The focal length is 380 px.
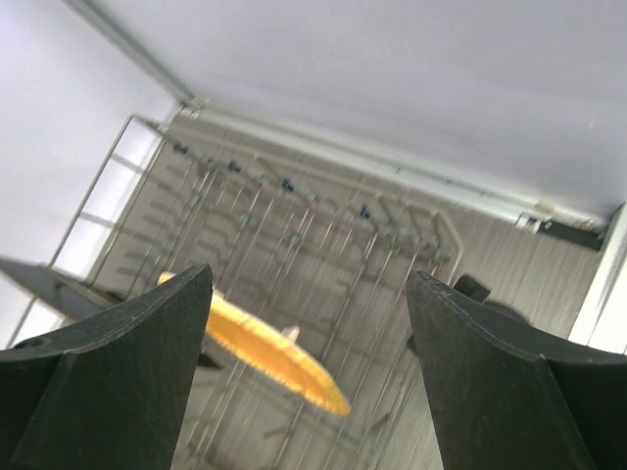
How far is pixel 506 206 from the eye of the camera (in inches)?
19.15

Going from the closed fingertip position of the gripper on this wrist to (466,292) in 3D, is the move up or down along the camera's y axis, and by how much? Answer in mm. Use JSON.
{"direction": "down", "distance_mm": 26}

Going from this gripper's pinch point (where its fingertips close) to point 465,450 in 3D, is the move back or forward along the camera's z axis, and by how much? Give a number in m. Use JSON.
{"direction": "back", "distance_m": 0.056}

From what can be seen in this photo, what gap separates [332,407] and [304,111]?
1.339 feet

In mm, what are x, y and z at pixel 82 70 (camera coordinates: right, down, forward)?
(-371, -262, 607)

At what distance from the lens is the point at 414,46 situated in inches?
13.52

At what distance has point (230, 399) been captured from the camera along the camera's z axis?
51.5 cm

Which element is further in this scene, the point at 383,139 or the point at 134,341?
the point at 383,139

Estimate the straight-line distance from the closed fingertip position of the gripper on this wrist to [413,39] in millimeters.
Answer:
281

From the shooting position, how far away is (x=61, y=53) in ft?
1.88

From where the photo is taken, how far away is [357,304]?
49.2 centimetres

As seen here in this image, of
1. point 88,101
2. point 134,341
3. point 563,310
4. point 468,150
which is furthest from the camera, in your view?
point 88,101

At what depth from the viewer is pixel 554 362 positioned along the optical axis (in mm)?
60

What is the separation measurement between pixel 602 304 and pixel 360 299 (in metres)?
0.26

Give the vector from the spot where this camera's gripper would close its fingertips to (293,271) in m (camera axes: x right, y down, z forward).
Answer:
(-0.027, 0.034, 0.386)

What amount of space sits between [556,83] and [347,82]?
0.719ft

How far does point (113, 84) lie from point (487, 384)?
74.8cm

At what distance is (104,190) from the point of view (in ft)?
2.35

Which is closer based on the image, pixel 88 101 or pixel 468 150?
pixel 468 150

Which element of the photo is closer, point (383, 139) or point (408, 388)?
point (408, 388)

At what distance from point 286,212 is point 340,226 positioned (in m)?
0.09

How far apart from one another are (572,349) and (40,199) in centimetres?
75.2

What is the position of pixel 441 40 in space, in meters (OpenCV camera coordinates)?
(0.107, -0.164, 0.321)

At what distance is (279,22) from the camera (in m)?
0.40

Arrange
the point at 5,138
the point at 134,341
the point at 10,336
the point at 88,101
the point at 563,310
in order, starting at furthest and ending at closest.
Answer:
the point at 10,336 → the point at 88,101 → the point at 5,138 → the point at 563,310 → the point at 134,341

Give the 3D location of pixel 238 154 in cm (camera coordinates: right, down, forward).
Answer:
(-13.1, -13.7, 65.6)

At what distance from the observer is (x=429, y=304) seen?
0.402 feet
